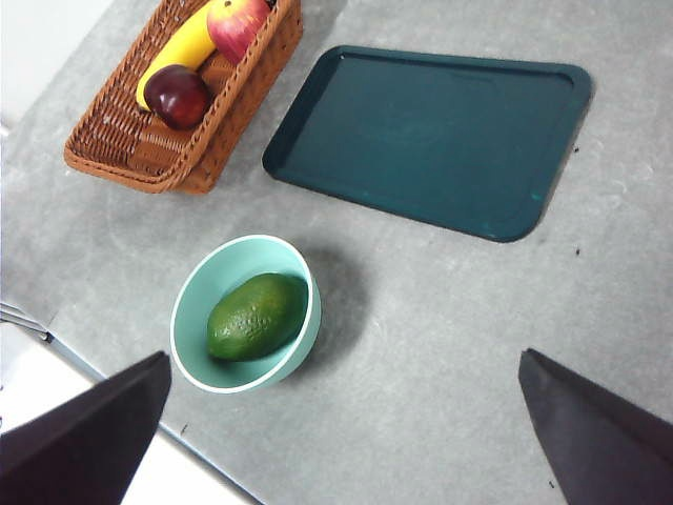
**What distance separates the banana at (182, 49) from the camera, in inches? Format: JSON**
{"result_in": 20.5}

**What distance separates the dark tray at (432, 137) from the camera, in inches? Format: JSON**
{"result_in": 16.1}

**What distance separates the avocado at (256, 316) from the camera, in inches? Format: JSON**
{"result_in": 13.8}

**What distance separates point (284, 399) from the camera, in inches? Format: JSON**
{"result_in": 14.4}

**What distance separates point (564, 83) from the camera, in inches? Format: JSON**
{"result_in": 15.0}

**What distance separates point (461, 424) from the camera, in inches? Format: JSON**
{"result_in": 12.2}

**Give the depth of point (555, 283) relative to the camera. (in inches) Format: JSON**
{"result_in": 12.8}

